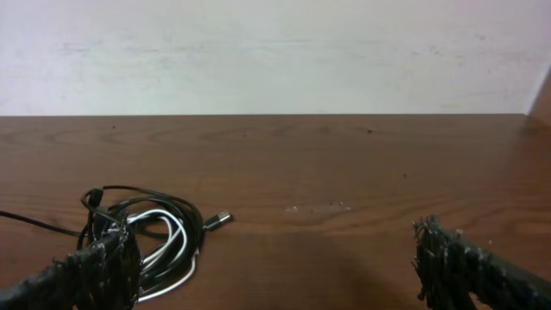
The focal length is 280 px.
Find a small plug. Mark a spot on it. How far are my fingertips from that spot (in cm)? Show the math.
Where the fingertips would meet: at (272, 256), depth ≈ 9.5 cm
Small plug: at (219, 220), depth ≈ 32.8 cm
Ahead = object depth − fingertip depth = 32.8 − 9.5 = 23.3 cm
Right of the fingertips ≈ -6.3 cm
Down from the fingertips ≈ 4.3 cm
Total distance = √(ahead² + right² + down²) = √(23.3² + (-6.3)² + 4.3²) = 24.5 cm
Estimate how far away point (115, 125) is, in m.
0.586
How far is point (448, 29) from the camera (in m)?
0.521
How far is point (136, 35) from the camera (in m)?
0.530
